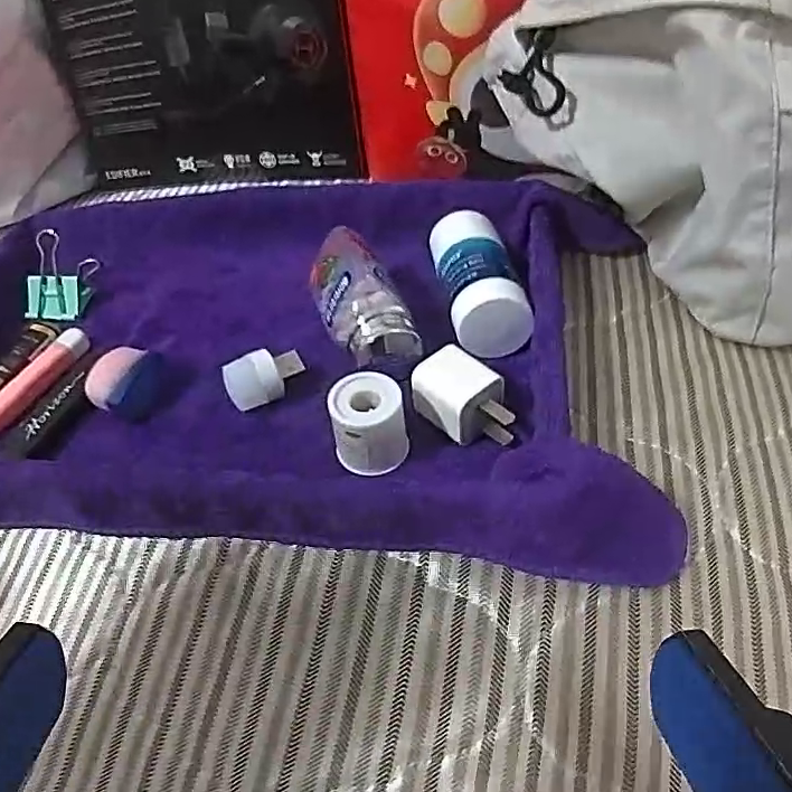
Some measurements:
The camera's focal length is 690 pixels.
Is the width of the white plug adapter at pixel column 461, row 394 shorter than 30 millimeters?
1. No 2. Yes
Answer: 1
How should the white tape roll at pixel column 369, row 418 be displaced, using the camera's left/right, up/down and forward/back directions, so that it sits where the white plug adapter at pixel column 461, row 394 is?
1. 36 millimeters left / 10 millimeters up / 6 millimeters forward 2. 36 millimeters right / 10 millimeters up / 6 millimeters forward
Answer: 2
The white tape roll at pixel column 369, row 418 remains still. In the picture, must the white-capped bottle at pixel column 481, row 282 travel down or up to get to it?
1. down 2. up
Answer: 1
